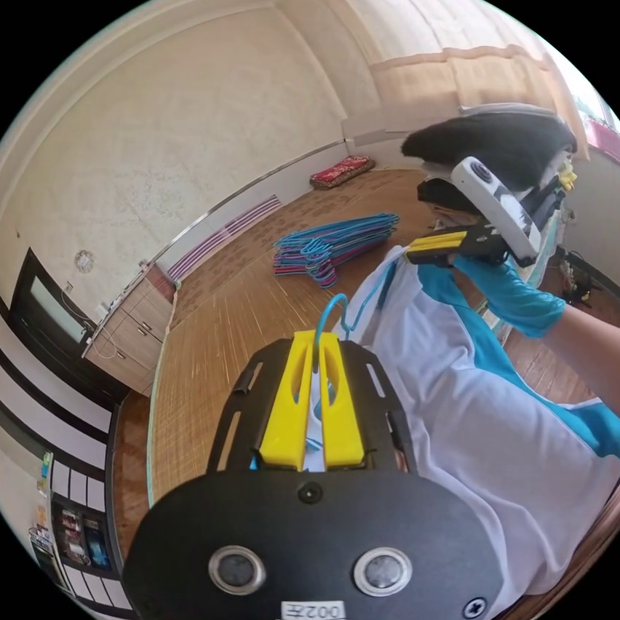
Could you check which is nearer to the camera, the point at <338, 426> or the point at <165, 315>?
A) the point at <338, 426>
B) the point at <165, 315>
A

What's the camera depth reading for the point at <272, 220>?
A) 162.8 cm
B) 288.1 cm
A

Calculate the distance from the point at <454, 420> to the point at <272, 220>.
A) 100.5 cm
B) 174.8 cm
B

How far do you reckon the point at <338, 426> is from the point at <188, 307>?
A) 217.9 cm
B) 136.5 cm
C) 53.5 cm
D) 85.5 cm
B

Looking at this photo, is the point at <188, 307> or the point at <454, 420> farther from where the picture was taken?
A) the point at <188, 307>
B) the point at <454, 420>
A

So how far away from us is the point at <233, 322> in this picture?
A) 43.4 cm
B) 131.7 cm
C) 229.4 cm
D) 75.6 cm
D

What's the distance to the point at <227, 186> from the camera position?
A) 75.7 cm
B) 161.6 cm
B

